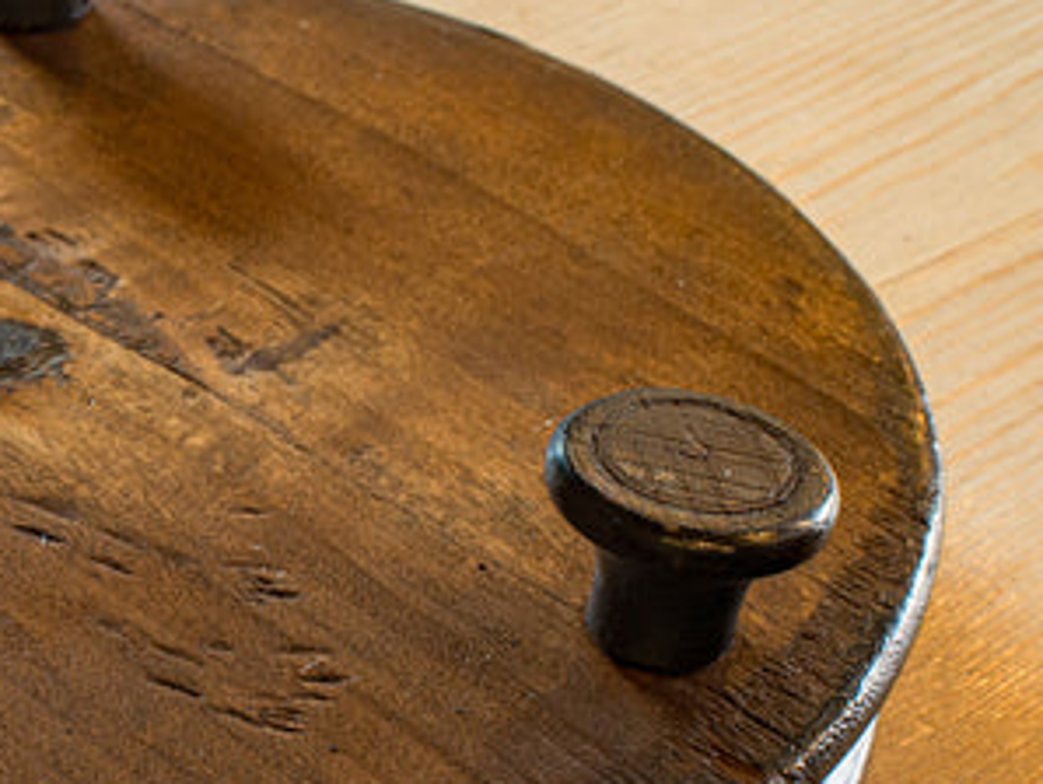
Input: Camera-wise, the round wooden lid or the spot at pixel (939, 299), which is closer? Tell me briefly.
Output: That's the round wooden lid.
Input: Camera-wise, the spot at pixel (691, 29) or the spot at pixel (113, 558), which is closer? Tell me briefly.
Output: That's the spot at pixel (113, 558).
Input: Camera-wise, the spot at pixel (106, 288) or the knob top at (691, 484), which is closer? Tell me briefly.
Output: That's the knob top at (691, 484).
Input: Distance between the knob top at (691, 484) and the spot at pixel (939, 299) please
No need to be exact. Tell me briefly.
Output: It comes to 22 cm.
Input: I'd like to know the distance between the spot at pixel (106, 288) and the round wooden lid at (5, 568). No need to be exact. Tell me briefly.
Output: They're about 9 cm apart.
